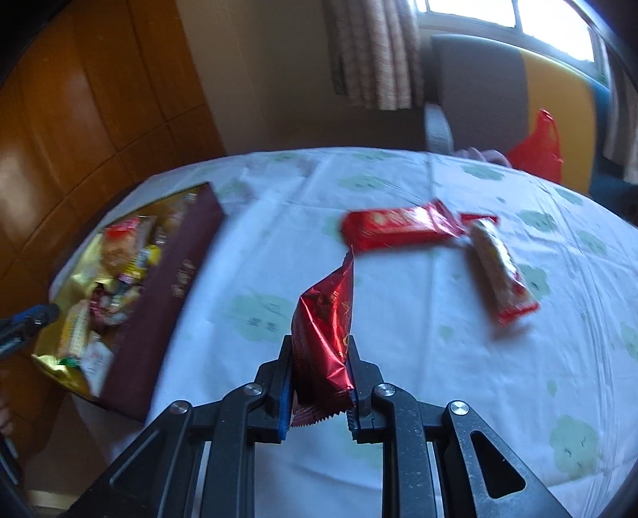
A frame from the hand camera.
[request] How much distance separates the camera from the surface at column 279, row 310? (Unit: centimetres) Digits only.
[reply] 19
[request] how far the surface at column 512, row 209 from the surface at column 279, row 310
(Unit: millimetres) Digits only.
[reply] 293
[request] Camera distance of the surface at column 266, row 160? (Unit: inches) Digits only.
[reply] 17
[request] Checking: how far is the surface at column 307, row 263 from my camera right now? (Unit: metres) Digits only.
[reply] 0.22
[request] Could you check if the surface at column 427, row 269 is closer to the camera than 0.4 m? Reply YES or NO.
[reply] YES
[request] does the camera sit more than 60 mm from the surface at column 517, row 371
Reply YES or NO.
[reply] YES
